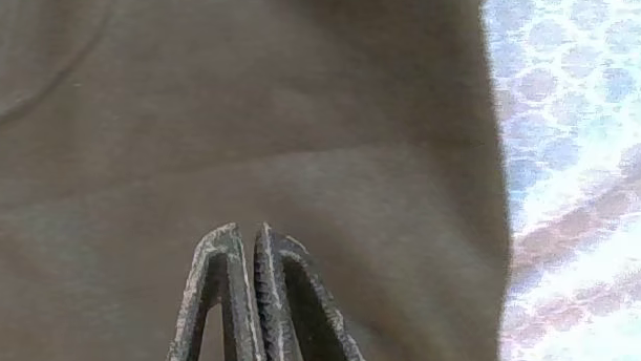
What's the depth of pixel column 175, row 44 in this frame?
[A] 3.3 inches
[B] 6.5 inches
[B] 6.5 inches
Report the depth value at pixel column 421, row 203.
[A] 10.5 inches
[B] 6.4 inches
[B] 6.4 inches
Checking: how far is pixel column 449, row 251 from my camera right now?
[A] 6.4 inches
[B] 3.7 inches
[A] 6.4 inches
Work out how far pixel column 410, row 78 is from the camera's viewpoint.
[A] 3.0 inches
[B] 6.4 inches
[C] 0.7 inches
[D] 1.4 inches
[B] 6.4 inches
What's the depth of pixel column 167, row 50 in this frame?
[A] 11.4 inches
[B] 20.0 inches
[C] 6.5 inches
[C] 6.5 inches
How far do you reckon pixel column 421, row 203 is from pixel column 449, row 251?
0.5 inches.
how far is pixel column 317, row 167 from pixel column 410, row 78 in real life
[A] 1.1 inches
[B] 0.6 inches
[C] 0.2 inches
[D] 0.3 inches
[A] 1.1 inches
